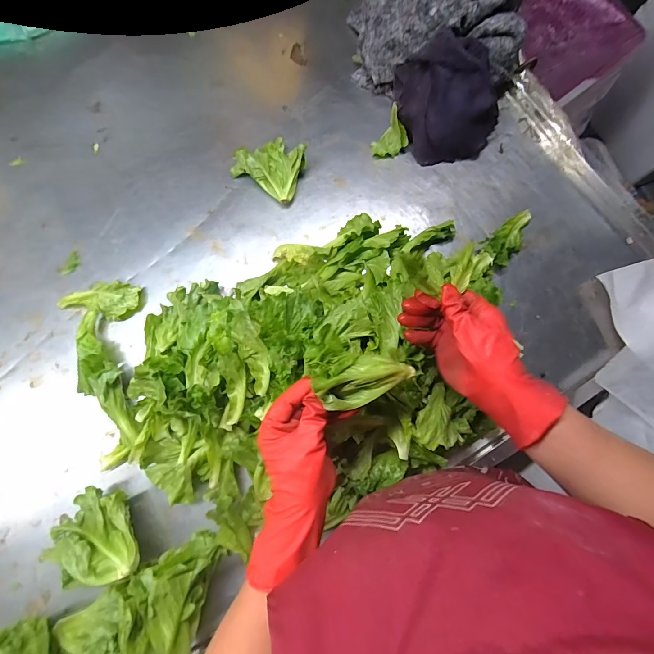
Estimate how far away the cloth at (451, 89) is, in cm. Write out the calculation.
Edges: (445, 29), (445, 163)
Actual size ≈ 19.5 cm
Size in pixels = 163 − 29 = 134 px
Focal length ≈ 360 px
Depth = focal length × actual size / size in pixels = 360 × 19.5 / 134 = 52.4 cm
